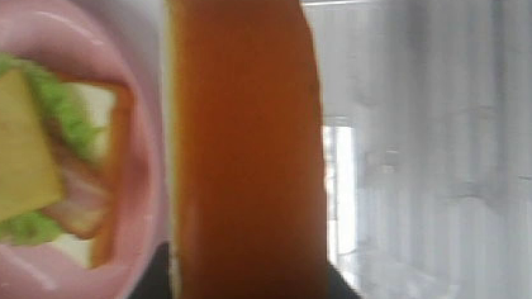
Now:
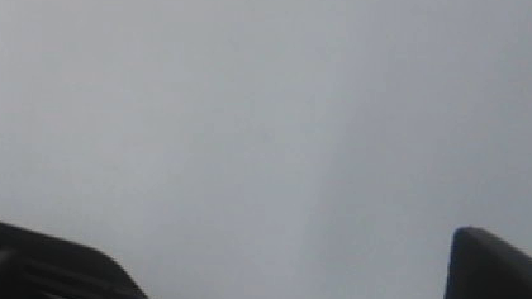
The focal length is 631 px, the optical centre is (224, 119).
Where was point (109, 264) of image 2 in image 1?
out of view
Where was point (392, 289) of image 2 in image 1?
out of view
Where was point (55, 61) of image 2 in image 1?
out of view
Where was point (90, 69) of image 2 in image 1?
out of view
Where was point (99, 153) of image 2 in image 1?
out of view
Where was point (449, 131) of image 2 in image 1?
out of view
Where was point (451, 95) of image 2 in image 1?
out of view
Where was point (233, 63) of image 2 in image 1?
out of view
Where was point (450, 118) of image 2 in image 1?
out of view
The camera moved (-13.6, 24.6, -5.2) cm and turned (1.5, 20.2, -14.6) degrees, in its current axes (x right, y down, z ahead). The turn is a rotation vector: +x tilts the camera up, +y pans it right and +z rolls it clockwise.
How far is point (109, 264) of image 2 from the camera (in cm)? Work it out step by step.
Same point in image 1: out of view, so can't triangulate
Depth ≈ 42.0 cm
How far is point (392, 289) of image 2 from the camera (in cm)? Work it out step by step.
Same point in image 1: out of view, so can't triangulate
Depth ≈ 35.0 cm
